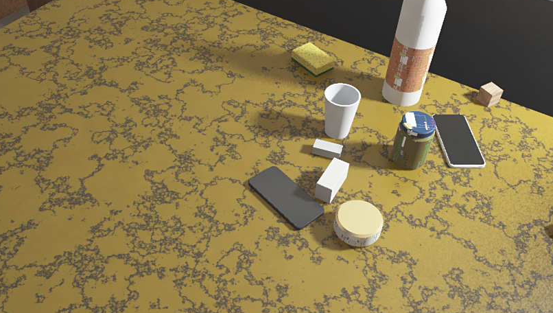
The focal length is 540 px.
camera to the can near <358, 223> distance pls
Use inches. Round it. Use a full sentence.
Answer: The range from the camera to the can near <358, 223> is 38 inches.
distance camera the phone near <286, 198>
Use inches. Round it. Use a full sentence.
Answer: The camera's distance to the phone near <286, 198> comes out to 40 inches.
From the camera, how far is the sponge near <313, 60> in inches? Round it. Use a full sentence.
Answer: From the viewpoint of this photo, the sponge near <313, 60> is 51 inches away.
Answer this for the image: the spot at <337, 300> closer to the camera than the jar near <413, 139>?
Answer: Yes
Tell me the distance from the viewpoint to the spot at <488, 220>. Use inches. Round it. Use a full sentence.
Answer: Relative to the camera, the spot at <488, 220> sits at a depth of 40 inches.
In this picture, how far from the camera is the spot at <424, 23> in inches? Round it. Tell me briefly.
Answer: The depth of the spot at <424, 23> is 43 inches.
